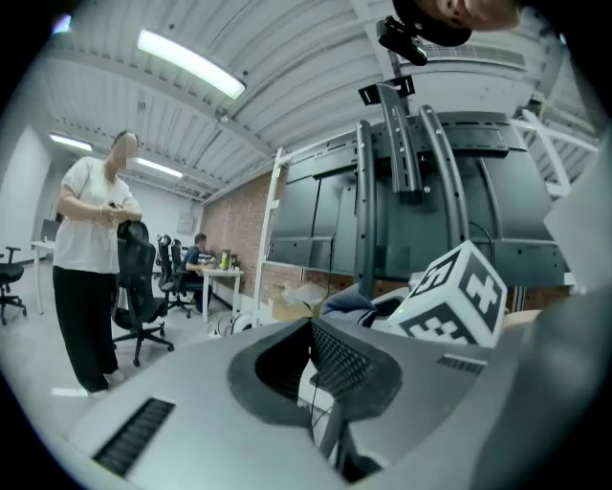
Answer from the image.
* **depth to the spot at pixel (273,132) (metres):** 1.87
* **the spot at pixel (217,204) depth from viewpoint (metres):** 3.69
* **the spot at pixel (217,204)–the spot at pixel (211,208) distance (metres):** 0.47
* **range the spot at pixel (273,132) to the spot at pixel (206,283) (metres):** 2.43
